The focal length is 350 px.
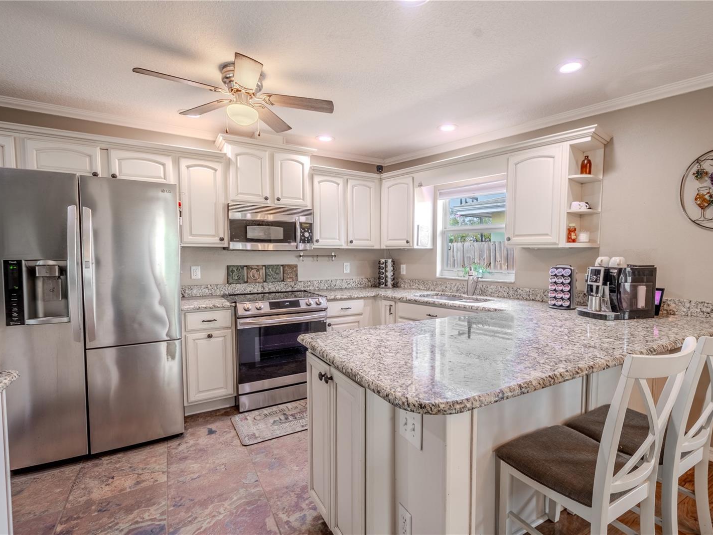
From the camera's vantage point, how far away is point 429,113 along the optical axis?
286 centimetres

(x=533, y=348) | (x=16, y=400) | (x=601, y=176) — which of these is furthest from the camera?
(x=601, y=176)

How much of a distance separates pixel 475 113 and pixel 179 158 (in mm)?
2503

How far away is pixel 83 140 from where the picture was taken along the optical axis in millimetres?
2711

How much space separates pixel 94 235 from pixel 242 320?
3.80 ft

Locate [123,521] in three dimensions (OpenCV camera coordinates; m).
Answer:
(-1.14, 1.24, 1.76)

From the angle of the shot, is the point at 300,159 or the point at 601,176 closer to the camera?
the point at 601,176

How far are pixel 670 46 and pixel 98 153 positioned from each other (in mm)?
3794

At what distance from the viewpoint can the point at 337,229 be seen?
150 inches

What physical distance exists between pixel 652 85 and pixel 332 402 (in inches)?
111

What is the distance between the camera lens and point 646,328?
1.85m

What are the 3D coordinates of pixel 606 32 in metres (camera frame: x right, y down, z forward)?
(1.26, -1.18, 1.73)

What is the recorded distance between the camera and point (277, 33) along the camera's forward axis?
1837 mm

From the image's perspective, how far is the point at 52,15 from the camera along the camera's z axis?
1.72 m

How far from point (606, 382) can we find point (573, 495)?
0.79 meters

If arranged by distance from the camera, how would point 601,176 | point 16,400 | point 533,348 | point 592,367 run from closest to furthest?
point 592,367, point 533,348, point 16,400, point 601,176

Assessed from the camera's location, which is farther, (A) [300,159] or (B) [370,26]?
(A) [300,159]

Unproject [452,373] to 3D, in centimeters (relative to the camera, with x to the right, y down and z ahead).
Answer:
(31, 34, 112)

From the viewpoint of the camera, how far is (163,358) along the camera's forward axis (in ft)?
8.15

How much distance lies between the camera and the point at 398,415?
3.86 feet

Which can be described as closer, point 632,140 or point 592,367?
point 592,367

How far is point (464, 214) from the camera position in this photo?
12.1ft

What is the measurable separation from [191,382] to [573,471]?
2668 millimetres
